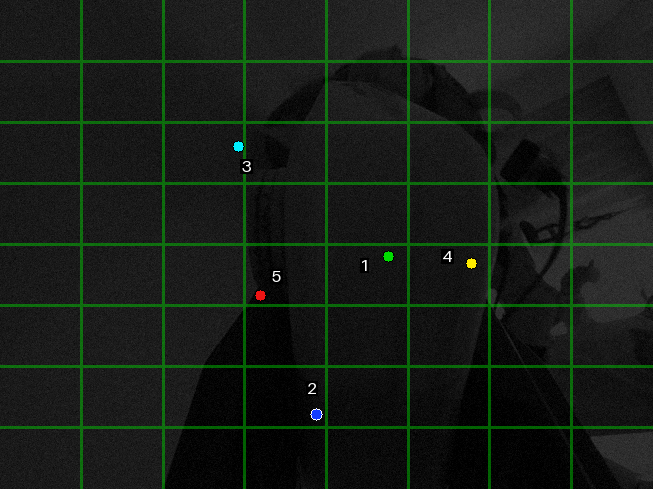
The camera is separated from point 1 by 0.058 meters.
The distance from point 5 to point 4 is 0.040 meters.
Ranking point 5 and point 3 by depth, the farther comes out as point 3.
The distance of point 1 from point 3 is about 0.344 meters.
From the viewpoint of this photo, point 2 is 0.061 meters away.
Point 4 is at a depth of 0.057 meters.
